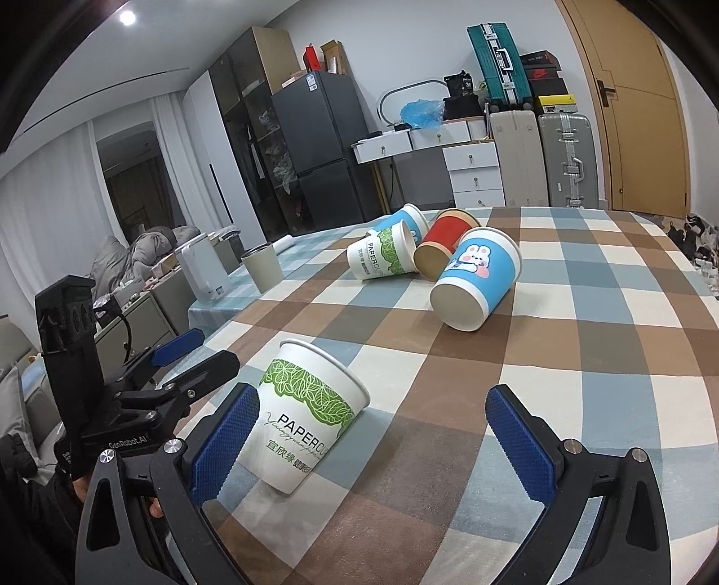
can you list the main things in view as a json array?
["paper cups", "checked tablecloth", "robot gripper", "suitcases", "fridge", "drawers", "curtains", "door"]

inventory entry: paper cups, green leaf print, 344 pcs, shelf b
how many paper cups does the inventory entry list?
344 pcs

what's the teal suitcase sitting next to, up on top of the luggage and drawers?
it's next to a stack of dark boxes with a yellow one at the bottom.

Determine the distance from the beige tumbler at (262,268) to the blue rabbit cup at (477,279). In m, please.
0.56 m.

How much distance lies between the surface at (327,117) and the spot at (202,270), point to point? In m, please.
1.74 m.

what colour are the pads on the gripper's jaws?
the pads on the jaws are blue.

